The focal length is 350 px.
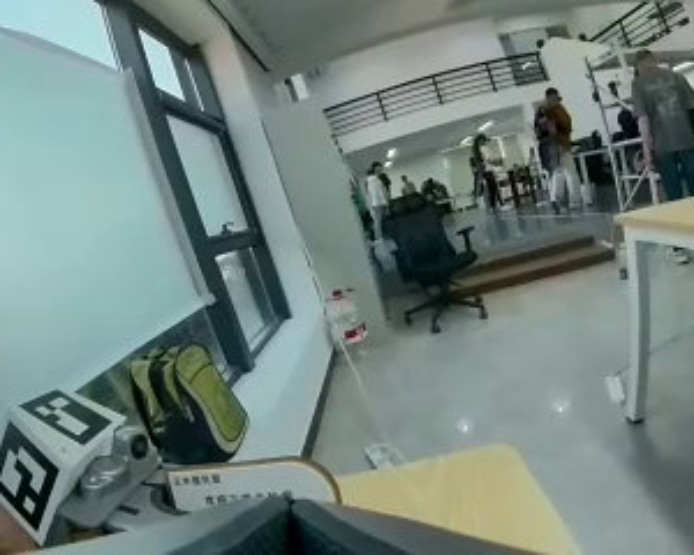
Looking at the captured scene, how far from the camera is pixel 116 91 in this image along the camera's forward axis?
4.391 feet

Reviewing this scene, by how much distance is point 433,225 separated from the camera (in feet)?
9.70

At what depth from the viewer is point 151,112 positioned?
1.48 meters

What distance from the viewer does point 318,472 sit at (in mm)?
180

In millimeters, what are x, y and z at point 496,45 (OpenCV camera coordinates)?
(2077, -3191, 4348)

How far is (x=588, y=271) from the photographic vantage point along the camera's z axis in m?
2.82

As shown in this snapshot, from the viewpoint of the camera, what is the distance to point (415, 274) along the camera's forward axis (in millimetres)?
2701

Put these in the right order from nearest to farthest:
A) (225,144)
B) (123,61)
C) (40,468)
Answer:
(40,468), (123,61), (225,144)

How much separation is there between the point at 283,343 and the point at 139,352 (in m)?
0.98

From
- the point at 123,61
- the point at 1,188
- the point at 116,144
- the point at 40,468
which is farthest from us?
the point at 123,61

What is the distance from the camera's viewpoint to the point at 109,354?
0.92 metres

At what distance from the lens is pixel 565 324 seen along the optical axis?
2041 millimetres

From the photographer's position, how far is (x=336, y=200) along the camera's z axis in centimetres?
239.6

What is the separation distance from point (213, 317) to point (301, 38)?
3071 millimetres

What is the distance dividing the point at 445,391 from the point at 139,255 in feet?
5.12

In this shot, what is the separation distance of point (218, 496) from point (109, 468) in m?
0.08

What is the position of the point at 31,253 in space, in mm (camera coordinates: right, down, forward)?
(-860, -99, 741)

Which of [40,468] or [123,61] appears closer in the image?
[40,468]

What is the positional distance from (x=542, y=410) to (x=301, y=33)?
365.7 cm

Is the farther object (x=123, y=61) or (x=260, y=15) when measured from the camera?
(x=260, y=15)

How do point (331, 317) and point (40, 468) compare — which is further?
point (331, 317)

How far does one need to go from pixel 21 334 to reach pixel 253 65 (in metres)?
2.87

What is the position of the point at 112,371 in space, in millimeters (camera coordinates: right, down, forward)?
(-770, 293, 961)
